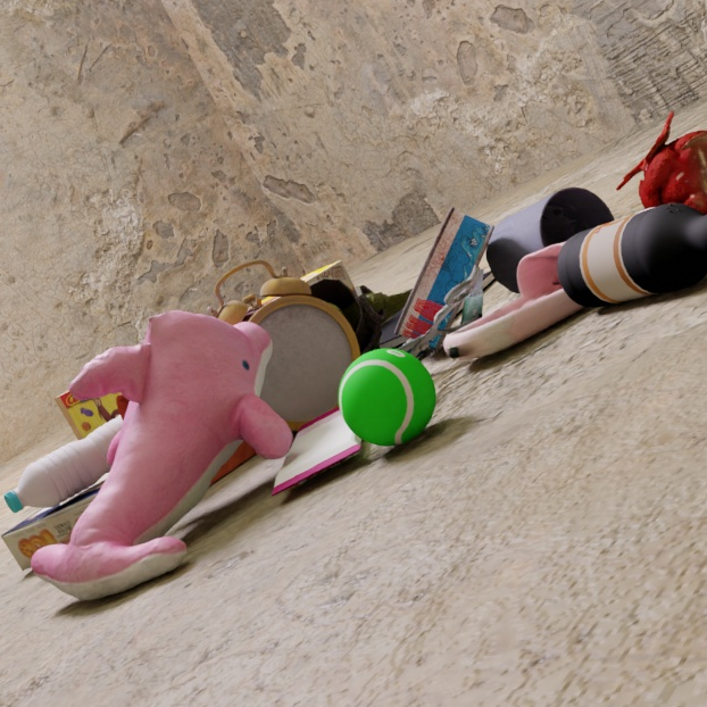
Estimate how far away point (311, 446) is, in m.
0.790
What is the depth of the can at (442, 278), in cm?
97.0
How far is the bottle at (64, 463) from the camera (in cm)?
94.1
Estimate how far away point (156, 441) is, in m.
0.705
